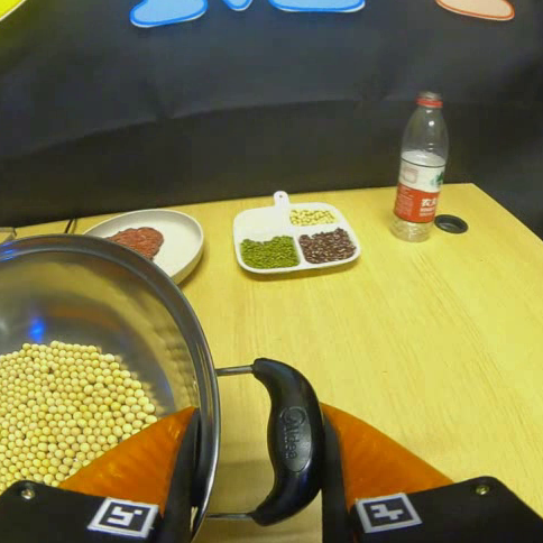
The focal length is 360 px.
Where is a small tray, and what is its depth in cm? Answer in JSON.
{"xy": [263, 223], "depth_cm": 52.1}
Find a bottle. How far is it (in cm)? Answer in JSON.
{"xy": [428, 143], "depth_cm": 39.0}
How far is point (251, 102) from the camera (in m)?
0.509
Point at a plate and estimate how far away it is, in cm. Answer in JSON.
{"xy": [183, 240], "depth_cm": 50.8}
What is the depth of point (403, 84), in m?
0.487
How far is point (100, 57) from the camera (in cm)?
44.4
